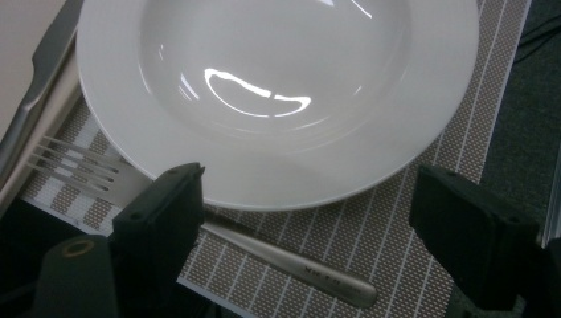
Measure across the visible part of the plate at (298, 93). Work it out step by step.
Actual size ≈ 17.3 cm
Edge pixels: (89, 105), (458, 105)
Size in the image = 458 - 89 = 369 px
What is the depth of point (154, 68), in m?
0.161
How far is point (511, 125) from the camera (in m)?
0.724
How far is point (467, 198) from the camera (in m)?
0.071
